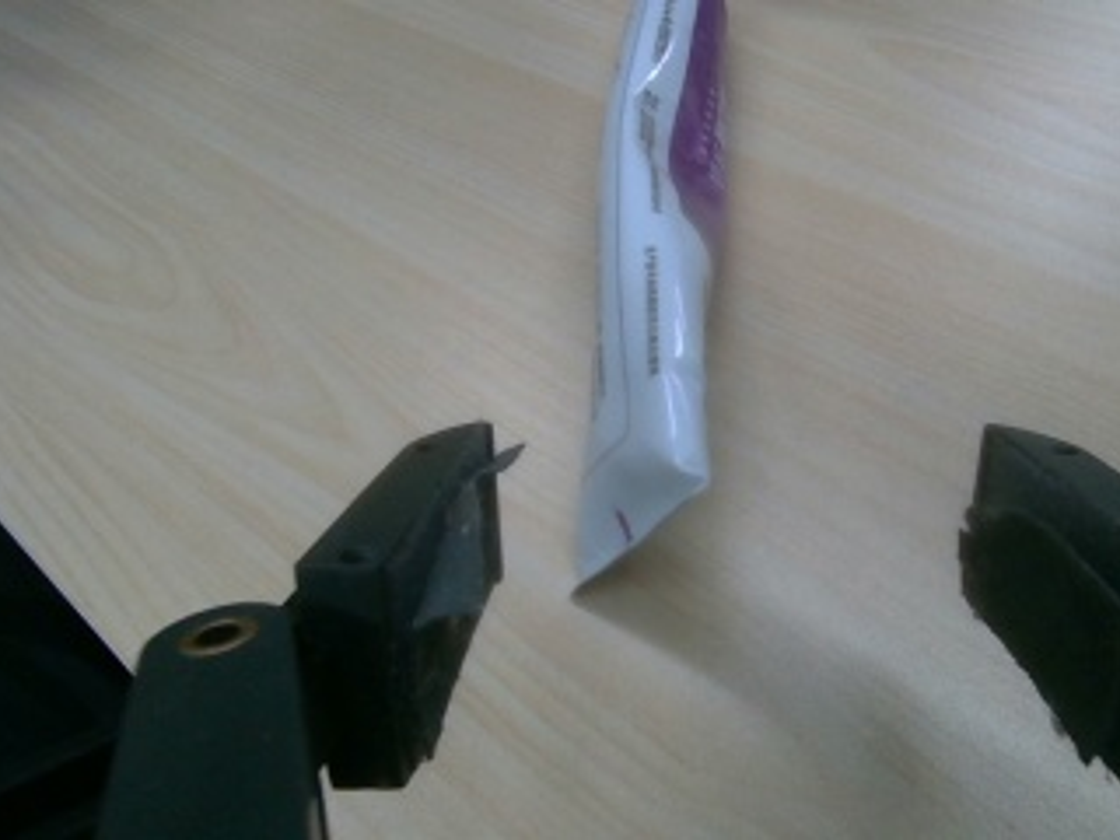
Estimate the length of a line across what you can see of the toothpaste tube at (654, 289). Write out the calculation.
Physical size ≈ 2.2 cm
Opposite edges: (600, 287), (709, 293)
Size in the image = √((709 - 600)² + (293 - 287)²) = 109 px
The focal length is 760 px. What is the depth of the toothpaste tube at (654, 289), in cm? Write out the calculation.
Depth = focal length × physical size / size in the image = 760 × 2.2 / 109 = 15.3 cm
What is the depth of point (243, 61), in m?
0.270
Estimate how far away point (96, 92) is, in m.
0.270
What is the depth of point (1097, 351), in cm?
16.9
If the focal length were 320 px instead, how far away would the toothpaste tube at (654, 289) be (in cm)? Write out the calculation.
Depth = focal length × physical size / size in the image = 320 × 2.2 / 109 = 6.5 cm
